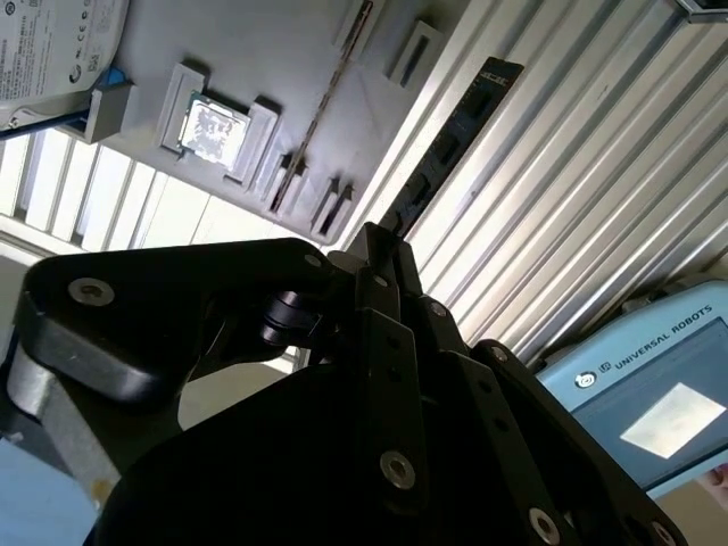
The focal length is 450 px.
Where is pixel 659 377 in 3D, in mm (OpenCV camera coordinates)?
(239, 85, 359)

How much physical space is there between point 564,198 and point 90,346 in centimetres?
32.1

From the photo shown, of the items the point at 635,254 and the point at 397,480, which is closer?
the point at 397,480

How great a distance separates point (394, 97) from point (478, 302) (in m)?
0.174

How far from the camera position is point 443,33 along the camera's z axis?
0.866 ft

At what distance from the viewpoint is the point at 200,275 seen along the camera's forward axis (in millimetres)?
88

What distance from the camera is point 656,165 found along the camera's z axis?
0.310 metres

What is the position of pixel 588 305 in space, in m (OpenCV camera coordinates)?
(0.185, 0.027, 0.367)

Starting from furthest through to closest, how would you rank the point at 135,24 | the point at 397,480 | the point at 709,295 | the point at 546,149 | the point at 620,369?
the point at 620,369 > the point at 709,295 > the point at 546,149 > the point at 135,24 > the point at 397,480

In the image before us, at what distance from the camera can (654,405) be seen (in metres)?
0.378

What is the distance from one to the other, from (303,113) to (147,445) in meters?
0.251

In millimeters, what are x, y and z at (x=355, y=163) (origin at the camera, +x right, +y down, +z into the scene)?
(-5, -73, 301)

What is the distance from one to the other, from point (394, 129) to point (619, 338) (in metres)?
0.230

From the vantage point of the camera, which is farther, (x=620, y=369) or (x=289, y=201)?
(x=620, y=369)

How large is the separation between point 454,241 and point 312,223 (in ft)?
0.351

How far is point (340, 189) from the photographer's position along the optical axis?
0.308 meters

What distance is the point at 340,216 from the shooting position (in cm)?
29.8

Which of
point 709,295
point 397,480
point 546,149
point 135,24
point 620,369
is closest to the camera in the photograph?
point 397,480

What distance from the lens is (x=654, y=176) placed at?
313 mm

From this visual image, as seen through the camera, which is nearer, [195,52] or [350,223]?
[195,52]

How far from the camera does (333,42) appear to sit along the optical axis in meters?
0.264

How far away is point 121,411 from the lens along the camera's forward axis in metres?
0.069

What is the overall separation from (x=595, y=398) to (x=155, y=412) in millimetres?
378
